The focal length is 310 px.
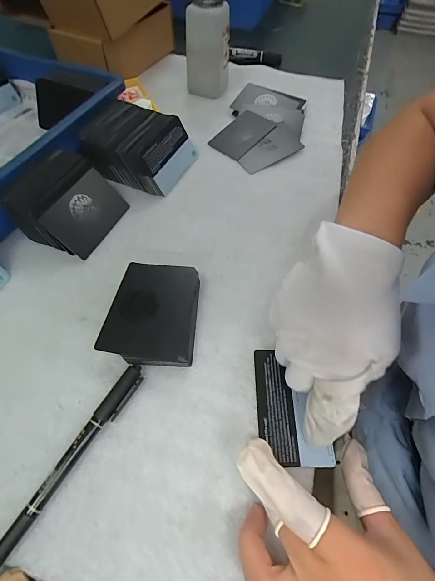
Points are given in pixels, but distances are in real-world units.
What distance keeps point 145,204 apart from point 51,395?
0.217 m

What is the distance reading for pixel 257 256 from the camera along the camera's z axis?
1.038ft

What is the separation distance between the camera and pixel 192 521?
200 mm

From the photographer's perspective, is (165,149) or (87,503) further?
(165,149)

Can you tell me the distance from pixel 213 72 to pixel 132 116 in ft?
0.597

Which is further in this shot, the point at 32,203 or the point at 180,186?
the point at 180,186

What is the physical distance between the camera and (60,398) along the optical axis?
9.39 inches

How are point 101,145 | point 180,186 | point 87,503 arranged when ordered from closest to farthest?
1. point 87,503
2. point 101,145
3. point 180,186

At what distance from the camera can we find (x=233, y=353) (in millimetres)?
260

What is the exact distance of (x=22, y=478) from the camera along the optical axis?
8.25 inches

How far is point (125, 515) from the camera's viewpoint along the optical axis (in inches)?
7.86

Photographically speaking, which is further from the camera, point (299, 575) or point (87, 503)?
point (87, 503)

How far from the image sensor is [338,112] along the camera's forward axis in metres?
0.458

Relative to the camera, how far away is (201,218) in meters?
0.345

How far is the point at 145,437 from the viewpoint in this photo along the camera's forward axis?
225 mm

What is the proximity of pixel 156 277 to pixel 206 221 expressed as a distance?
10.2cm

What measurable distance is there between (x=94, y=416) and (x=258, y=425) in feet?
0.394

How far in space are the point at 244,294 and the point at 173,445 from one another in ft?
0.459

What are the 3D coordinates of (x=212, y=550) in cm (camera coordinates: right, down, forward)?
(-0.3, 16.1, 19.2)

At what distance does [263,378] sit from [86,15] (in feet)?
1.626

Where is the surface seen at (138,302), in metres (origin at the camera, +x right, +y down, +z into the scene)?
(-0.067, 0.010, 0.262)

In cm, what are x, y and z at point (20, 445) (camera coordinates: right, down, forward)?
(-14.1, 11.1, 22.1)

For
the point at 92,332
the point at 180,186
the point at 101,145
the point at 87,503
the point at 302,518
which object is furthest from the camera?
the point at 180,186
